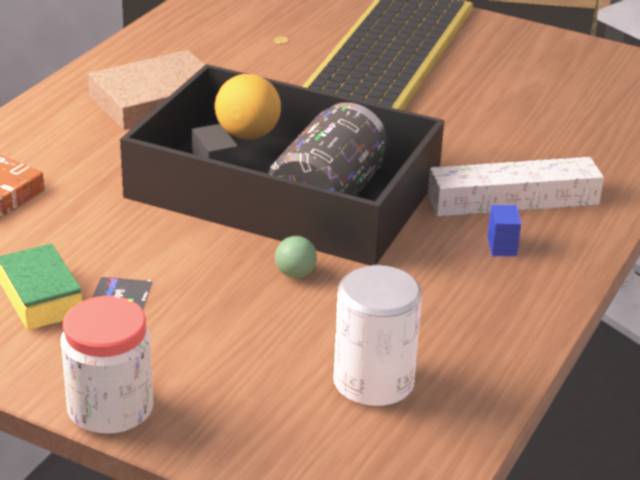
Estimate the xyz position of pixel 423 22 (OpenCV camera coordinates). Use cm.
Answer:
(14.1, -29.7, 189.4)

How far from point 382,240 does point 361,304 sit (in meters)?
0.248

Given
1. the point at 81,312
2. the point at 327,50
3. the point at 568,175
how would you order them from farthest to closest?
the point at 327,50
the point at 568,175
the point at 81,312

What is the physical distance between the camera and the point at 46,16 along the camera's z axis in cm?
212.6

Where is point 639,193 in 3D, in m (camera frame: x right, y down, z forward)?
(0.363, -0.053, 1.576)

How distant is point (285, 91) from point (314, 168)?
0.199 meters

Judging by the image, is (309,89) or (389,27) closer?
(309,89)

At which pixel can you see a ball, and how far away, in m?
[296,257], 1.389 m

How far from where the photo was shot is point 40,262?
1367 mm

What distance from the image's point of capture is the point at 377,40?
6.069 feet

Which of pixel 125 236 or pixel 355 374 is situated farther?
pixel 125 236

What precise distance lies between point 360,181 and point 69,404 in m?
0.431

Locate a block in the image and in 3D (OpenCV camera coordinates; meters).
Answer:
(504,230), at (0.192, -0.010, 1.443)

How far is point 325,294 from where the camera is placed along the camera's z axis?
1.395 meters

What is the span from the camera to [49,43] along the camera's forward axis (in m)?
2.153

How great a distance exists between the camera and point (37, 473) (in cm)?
247.5

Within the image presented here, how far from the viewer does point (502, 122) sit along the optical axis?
5.587ft

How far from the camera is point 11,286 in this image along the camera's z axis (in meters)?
1.345

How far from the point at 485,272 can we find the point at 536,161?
18.4cm
